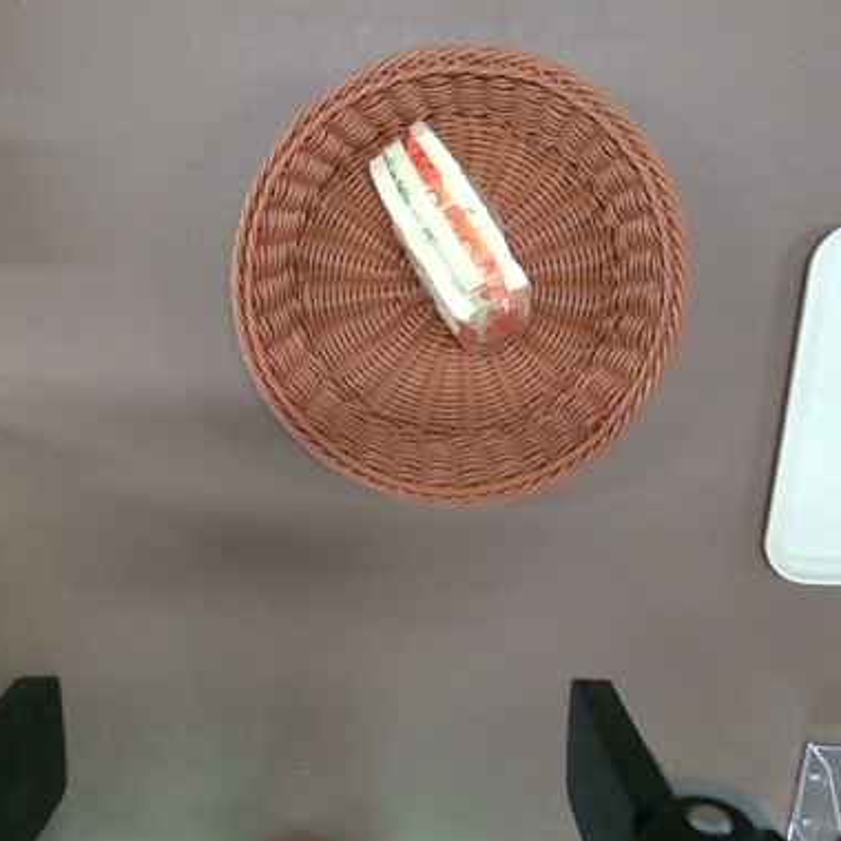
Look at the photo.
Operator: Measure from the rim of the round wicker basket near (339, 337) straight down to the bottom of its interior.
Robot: 1.8 inches
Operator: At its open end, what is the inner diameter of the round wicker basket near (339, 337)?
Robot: 10.8 inches
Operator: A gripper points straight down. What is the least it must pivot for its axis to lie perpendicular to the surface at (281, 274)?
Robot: 52°
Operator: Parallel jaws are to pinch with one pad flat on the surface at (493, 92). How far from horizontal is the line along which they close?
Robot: 29°
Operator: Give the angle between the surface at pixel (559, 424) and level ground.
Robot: 44°
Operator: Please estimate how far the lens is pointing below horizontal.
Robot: 77°
